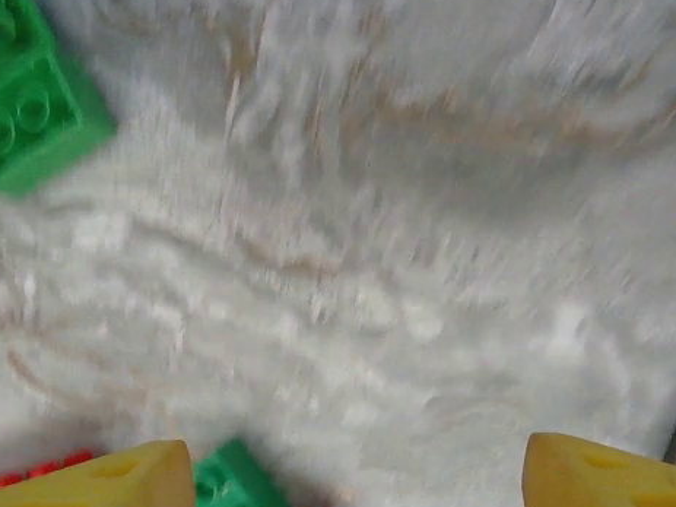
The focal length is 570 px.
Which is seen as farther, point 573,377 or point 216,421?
point 216,421

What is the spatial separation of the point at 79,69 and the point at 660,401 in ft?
0.757

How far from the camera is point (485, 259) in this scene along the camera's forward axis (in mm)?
186

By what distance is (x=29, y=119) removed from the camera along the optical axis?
0.202 metres

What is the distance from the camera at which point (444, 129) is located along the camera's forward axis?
0.191 m

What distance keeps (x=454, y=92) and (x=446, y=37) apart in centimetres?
2.0

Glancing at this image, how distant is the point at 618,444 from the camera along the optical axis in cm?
17.5

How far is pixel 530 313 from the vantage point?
18.2cm

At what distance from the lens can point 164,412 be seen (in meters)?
0.209

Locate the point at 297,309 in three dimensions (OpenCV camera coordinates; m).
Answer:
(-0.014, 0.019, 0.199)

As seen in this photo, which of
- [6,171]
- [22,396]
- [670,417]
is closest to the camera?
[670,417]

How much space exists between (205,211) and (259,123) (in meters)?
0.037

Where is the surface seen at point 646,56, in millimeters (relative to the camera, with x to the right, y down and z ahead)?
(98, -63, 177)

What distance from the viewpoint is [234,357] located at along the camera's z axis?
0.669 feet

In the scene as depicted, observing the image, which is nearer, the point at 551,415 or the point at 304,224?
the point at 551,415

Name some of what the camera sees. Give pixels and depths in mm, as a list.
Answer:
- green lego (227,506): 183 mm

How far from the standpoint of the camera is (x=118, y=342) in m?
0.214

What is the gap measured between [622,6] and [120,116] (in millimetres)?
181
